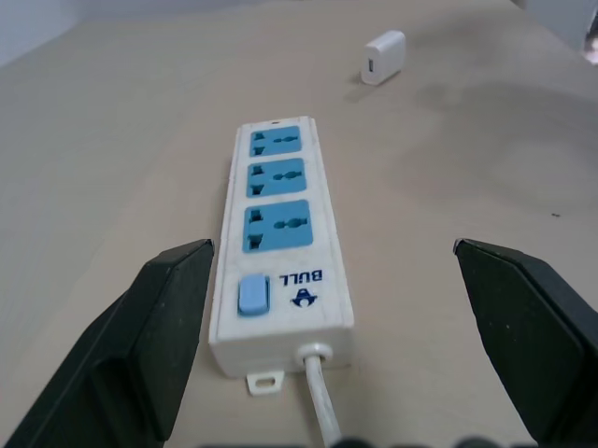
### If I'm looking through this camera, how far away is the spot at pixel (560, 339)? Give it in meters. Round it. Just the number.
0.06

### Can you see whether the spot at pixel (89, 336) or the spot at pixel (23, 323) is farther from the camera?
spot at pixel (23, 323)

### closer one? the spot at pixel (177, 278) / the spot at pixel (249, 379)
spot at pixel (177, 278)

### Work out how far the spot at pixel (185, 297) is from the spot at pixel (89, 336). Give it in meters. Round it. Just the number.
0.02

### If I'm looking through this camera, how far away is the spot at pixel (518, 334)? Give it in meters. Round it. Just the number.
0.07

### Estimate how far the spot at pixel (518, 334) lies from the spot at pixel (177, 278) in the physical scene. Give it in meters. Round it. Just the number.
0.07

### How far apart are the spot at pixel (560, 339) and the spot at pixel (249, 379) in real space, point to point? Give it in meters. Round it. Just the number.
0.12

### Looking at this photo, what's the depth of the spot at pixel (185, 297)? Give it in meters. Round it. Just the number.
0.08

